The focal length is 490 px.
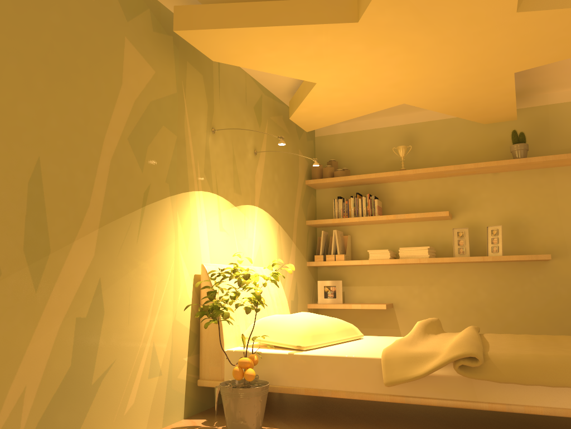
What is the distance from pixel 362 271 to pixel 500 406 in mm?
2600

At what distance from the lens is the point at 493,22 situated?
8.83 ft

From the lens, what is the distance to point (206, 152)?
3.24m

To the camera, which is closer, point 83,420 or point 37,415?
point 37,415

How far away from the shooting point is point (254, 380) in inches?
105

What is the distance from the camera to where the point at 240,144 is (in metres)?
3.68

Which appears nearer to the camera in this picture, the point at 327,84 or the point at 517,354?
the point at 517,354

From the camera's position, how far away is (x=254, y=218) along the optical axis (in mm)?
3818

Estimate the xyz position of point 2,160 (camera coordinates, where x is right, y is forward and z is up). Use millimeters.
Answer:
(-1091, 1907, 210)

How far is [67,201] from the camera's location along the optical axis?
2.18 metres

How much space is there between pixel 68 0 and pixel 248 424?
2.18 meters

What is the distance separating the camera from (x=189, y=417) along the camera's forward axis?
2876mm

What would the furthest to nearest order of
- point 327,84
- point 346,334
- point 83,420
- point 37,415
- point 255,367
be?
point 327,84
point 346,334
point 255,367
point 83,420
point 37,415

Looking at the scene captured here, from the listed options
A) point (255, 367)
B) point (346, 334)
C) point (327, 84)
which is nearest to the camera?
point (255, 367)

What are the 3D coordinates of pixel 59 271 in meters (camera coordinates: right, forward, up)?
(-0.97, 2.11, -0.24)

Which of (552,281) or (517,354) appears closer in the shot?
(517,354)

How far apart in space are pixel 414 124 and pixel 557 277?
6.12 ft

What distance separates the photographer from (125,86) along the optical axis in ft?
8.44

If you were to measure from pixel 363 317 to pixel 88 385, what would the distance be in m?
3.05

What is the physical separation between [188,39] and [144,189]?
35.8 inches

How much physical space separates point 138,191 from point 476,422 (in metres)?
2.22

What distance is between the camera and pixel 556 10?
258 centimetres

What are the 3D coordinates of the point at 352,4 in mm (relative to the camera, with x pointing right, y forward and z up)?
(362, 2689, 1139)
